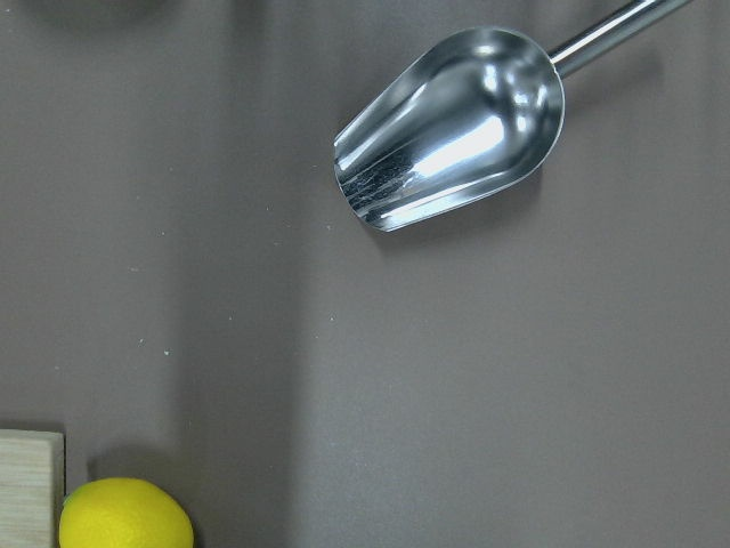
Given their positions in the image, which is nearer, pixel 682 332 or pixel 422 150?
pixel 422 150

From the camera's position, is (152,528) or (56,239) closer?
(152,528)

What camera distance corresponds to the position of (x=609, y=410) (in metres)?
0.365

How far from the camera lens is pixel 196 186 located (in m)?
0.369

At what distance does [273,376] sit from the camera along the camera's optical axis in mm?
371

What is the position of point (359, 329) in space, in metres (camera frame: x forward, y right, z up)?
(0.369, -0.005, -0.040)

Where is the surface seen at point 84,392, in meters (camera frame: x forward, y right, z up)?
(0.376, -0.201, -0.086)

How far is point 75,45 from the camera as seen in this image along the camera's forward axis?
0.369 meters

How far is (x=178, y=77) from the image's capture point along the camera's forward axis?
1.205 feet

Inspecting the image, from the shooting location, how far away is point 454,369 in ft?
1.205

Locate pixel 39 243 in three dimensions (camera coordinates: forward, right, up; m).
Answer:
(0.374, -0.232, 0.020)

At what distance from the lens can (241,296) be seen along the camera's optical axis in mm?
370

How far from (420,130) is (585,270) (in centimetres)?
14.8

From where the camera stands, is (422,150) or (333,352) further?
(333,352)

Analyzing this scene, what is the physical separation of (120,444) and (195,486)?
0.062m

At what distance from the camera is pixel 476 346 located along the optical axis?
36.7 cm

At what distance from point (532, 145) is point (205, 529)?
13.53 inches

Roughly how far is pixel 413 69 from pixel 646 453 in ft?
0.998

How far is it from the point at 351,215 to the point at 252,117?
97 millimetres

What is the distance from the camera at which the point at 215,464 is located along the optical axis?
37.5 centimetres

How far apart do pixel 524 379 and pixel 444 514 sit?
110 millimetres
